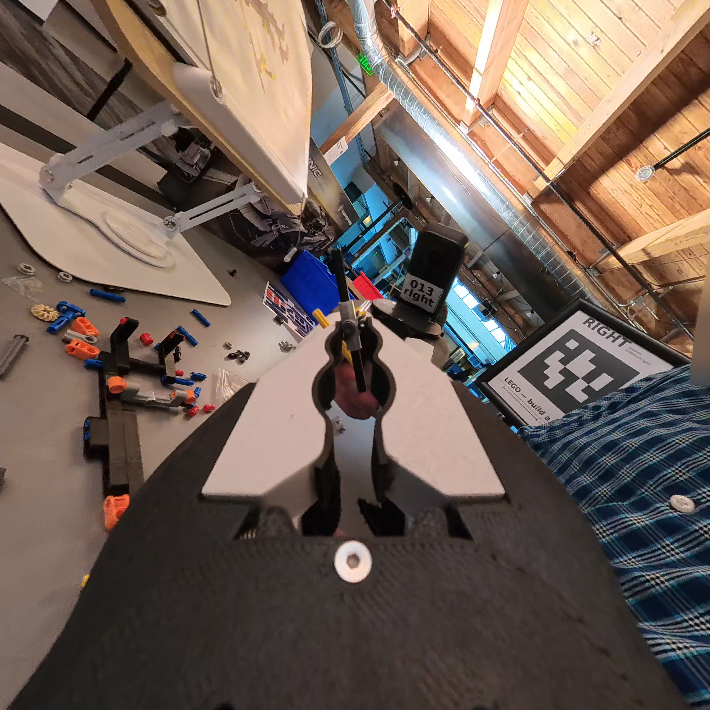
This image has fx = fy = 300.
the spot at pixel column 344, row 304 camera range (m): 0.14
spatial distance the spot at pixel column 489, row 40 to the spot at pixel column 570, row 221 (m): 2.13
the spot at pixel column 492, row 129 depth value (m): 3.78
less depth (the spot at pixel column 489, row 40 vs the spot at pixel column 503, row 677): spot at pixel column 503, row 677
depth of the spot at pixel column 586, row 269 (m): 3.71
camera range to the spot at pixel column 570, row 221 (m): 3.70
